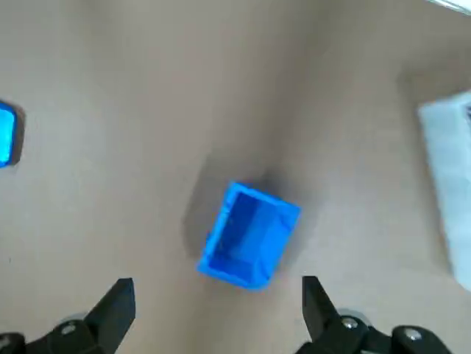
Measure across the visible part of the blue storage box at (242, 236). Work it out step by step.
Real size ≈ 11.4 cm
Edge pixels: (214, 225), (282, 252)
Size in the image = √((282 − 214)² + (252 − 225)²) = 73 px
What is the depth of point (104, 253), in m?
0.524
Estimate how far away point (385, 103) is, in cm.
48.3
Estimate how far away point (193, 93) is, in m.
0.478
